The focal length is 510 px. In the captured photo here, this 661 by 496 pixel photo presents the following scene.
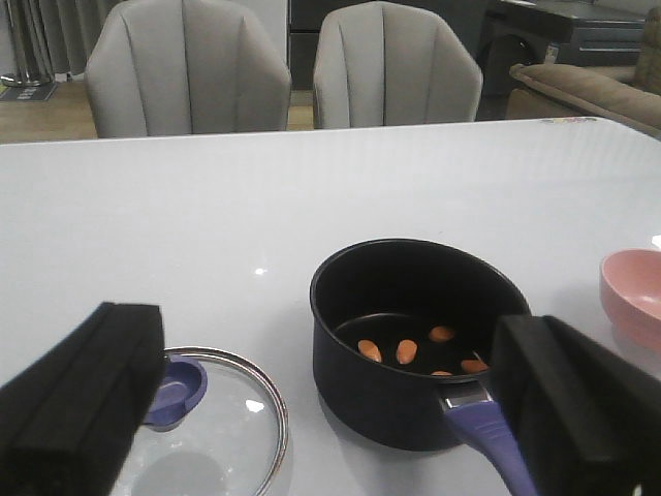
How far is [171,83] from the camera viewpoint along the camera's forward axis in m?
1.236

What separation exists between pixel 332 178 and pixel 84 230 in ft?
1.133

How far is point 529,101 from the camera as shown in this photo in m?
1.759

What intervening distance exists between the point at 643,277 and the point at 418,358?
26.8 cm

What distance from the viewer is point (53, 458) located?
0.065 metres

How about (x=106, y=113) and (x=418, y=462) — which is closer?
(x=418, y=462)

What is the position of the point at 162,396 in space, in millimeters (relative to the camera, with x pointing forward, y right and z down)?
(347, -115, 116)

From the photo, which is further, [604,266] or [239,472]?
[604,266]

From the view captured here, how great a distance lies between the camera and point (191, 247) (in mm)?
587

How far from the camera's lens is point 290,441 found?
378 millimetres

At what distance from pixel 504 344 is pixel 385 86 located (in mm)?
1346

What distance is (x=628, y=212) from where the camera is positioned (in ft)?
2.366

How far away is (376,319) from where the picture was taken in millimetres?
495

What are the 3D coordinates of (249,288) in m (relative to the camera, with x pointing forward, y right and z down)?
(0.527, -0.085, 0.066)

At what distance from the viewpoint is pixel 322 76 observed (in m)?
1.235

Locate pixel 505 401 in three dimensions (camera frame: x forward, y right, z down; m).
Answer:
(0.097, 0.033, 0.033)

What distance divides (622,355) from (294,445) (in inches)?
11.95

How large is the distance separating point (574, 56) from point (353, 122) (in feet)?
3.316

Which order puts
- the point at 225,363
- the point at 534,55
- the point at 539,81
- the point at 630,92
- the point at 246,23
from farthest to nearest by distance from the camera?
1. the point at 534,55
2. the point at 539,81
3. the point at 630,92
4. the point at 246,23
5. the point at 225,363

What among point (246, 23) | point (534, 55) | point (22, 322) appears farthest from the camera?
point (534, 55)

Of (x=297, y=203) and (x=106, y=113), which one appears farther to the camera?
(x=106, y=113)

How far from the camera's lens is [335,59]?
1265 mm

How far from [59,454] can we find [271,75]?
122.6cm
